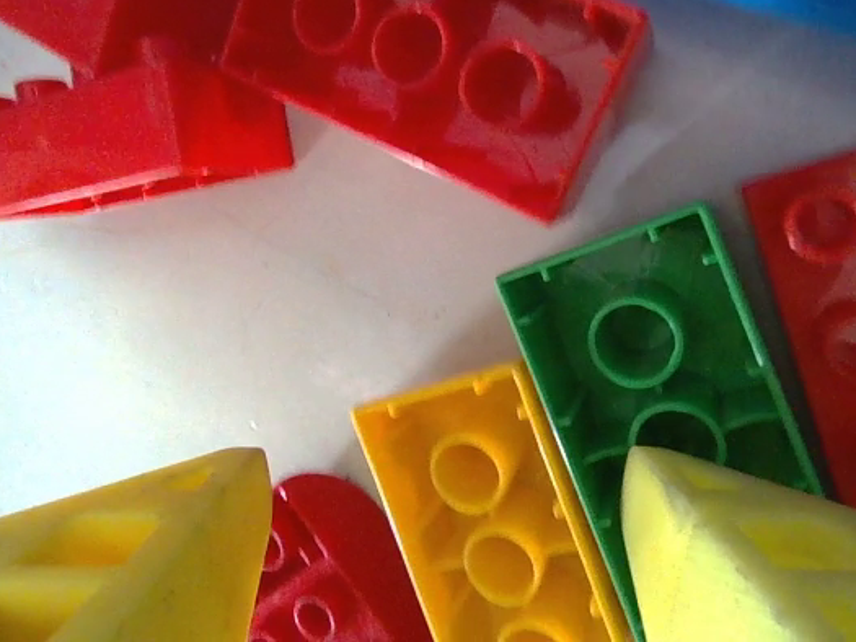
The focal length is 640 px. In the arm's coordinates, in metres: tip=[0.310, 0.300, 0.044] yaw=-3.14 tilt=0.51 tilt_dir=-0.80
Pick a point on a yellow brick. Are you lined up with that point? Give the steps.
Yellow brick: at (475, 512)
Spot straight below the gripper: (469, 454)
Offset right in the image ~ 0.002 m
Offset up in the image ~ -0.009 m
Image right, in the arm's axes = (cos(yaw), sin(yaw)) = (cos(-3.14), sin(-3.14)) = (-1.000, -0.002)
Image up, in the arm's axes = (-sin(yaw), cos(yaw)) = (0.002, -1.000)
Move = offset right * image right + offset up * image up = 0.002 * (-1.000, -0.002) + (-0.009) * (0.002, -1.000) = (-0.002, 0.009) m
Target = tip + move = (0.310, 0.300) + (-0.002, 0.009) = (0.308, 0.309) m
Length of the move = sqrt((-0.002)**2 + 0.009**2) = 0.009 m
Lined up (within 0.02 m)? 0.009 < 0.02, so yes
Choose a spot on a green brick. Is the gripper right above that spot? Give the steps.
Green brick: at (654, 351)
Spot straight below the gripper: (469, 454)
Offset right in the image ~ 0.028 m
Offset up in the image ~ 0.020 m
Image right, in the arm's axes = (cos(yaw), sin(yaw)) = (cos(-3.14), sin(-3.14)) = (-1.000, -0.002)
Image up, in the arm's axes = (-sin(yaw), cos(yaw)) = (0.002, -1.000)
Move = offset right * image right + offset up * image up = 0.028 * (-1.000, -0.002) + 0.020 * (0.002, -1.000) = (-0.028, -0.020) m
Target = tip + move = (0.310, 0.300) + (-0.028, -0.020) = (0.282, 0.280) m
Length of the move = sqrt((-0.028)**2 + (-0.020)**2) = 0.034 m
Lined up (within 0.02 m)? 0.034 >= 0.02, so no
